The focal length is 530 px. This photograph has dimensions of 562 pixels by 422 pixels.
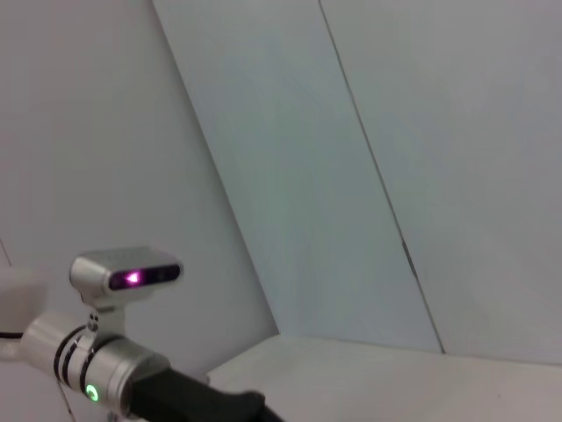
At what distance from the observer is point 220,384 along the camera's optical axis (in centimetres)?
85.0

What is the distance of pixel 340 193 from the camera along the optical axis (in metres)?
0.718

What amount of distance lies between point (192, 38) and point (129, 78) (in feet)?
0.436

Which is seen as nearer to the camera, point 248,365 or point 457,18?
point 457,18

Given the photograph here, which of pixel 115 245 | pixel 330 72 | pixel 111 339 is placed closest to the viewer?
pixel 111 339

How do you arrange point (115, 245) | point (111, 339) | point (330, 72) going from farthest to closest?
point (115, 245) > point (330, 72) > point (111, 339)

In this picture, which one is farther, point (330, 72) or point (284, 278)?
point (284, 278)

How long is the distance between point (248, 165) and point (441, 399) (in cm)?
48.0

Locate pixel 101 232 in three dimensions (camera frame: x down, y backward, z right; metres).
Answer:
(0.033, -0.878, -0.305)

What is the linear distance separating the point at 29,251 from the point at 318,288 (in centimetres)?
44.8

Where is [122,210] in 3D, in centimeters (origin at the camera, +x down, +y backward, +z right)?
(-0.3, -89.9, -27.7)

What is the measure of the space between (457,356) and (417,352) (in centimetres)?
6.4

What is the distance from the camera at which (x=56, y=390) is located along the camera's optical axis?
32.04 inches

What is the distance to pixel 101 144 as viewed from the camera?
89.4cm

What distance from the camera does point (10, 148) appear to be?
825 mm

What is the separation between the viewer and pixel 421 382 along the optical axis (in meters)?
0.617

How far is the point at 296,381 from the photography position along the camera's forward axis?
74.1cm

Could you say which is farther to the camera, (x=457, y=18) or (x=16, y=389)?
(x=16, y=389)

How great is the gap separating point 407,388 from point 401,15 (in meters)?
0.409

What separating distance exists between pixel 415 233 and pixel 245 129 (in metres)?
0.356

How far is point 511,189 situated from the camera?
515 millimetres

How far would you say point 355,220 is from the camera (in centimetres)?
71.0

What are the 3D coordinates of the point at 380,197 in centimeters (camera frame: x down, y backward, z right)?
(-1.9, -65.8, 11.6)
